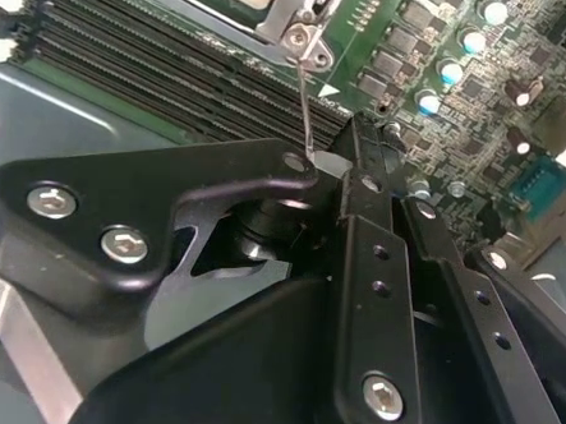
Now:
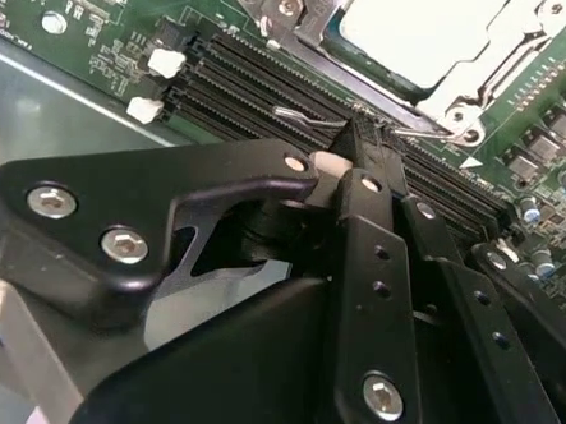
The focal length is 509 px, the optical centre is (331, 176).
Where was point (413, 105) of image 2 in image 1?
[253, 29]
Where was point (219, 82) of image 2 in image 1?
[71, 22]
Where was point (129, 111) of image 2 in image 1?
out of view
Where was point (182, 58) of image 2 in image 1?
out of view
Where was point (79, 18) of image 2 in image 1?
out of view
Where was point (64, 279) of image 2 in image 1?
on the gripper
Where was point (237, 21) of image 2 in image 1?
out of view
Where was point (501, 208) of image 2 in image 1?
hidden
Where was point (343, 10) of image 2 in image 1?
out of view
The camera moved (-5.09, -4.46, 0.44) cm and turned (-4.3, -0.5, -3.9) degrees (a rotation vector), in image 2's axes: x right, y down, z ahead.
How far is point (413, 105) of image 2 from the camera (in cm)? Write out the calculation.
Same point in image 1: (253, 29)
Lens distortion: small
With the camera's turn undone = (253, 29) rotated by (4.3, 0.5, 3.9) degrees = (267, -18)
Parallax in x = 267 − 413 = -146 px
Pixels from centre = 267 − 331 = -64 px
Depth = (focal length × move right − pixels from centre × move ahead) ÷ parallax = (509 × (-5.09) − (-64) × 0.44) ÷ (-146) = (-2590.81 − (-28.16)) ÷ (-146) = -2562.65 ÷ (-146) = 17.6 cm
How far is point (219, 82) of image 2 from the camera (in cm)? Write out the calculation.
Same point in image 1: (71, 22)
Lens distortion: small
With the camera's turn undone = (71, 22) rotated by (4.3, 0.5, 3.9) degrees = (82, -38)
Parallax in x = 82 − 219 = -137 px
Pixels from centre = 82 − 331 = -249 px
Depth = (focal length × move right − pixels from centre × move ahead) ÷ parallax = (509 × (-5.09) − (-249) × 0.44) ÷ (-137) = (-2590.81 − (-109.56)) ÷ (-137) = -2481.25 ÷ (-137) = 18.1 cm
